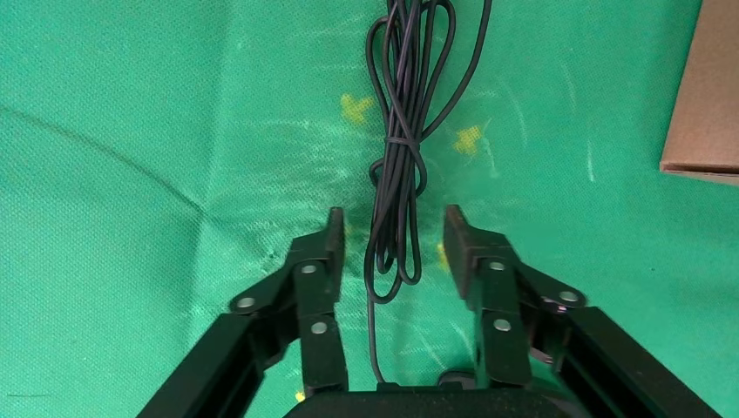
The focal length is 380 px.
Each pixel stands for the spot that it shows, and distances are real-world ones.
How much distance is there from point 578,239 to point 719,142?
7.6 centimetres

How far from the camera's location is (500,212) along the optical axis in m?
0.191

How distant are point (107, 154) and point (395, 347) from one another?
0.156m

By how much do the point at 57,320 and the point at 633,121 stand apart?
288 millimetres

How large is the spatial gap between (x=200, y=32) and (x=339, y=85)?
5.9cm

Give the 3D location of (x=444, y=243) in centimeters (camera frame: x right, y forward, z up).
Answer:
(3.1, 16.2, -1.3)

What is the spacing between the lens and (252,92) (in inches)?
6.25

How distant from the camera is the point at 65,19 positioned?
14.1cm

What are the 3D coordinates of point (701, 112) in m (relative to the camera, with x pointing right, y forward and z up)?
(0.162, 0.186, 0.050)

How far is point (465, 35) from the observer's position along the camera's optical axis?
17.2 centimetres

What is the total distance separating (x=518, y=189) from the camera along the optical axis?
19.1cm

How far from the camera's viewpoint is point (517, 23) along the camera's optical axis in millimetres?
176

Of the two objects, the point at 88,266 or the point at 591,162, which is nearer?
the point at 88,266

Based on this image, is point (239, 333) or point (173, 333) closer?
point (239, 333)

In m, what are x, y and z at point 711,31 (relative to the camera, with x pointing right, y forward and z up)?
(0.167, 0.186, 0.089)

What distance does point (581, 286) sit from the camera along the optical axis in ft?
0.682

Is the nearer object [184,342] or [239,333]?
[239,333]

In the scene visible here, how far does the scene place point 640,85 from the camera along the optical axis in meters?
0.194

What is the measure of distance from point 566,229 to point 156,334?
0.207m

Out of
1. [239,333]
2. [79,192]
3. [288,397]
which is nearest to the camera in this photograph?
[239,333]

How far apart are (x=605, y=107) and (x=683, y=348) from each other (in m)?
0.159

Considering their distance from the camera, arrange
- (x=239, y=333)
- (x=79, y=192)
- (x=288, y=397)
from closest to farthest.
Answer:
1. (x=239, y=333)
2. (x=79, y=192)
3. (x=288, y=397)

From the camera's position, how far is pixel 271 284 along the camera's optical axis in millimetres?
111
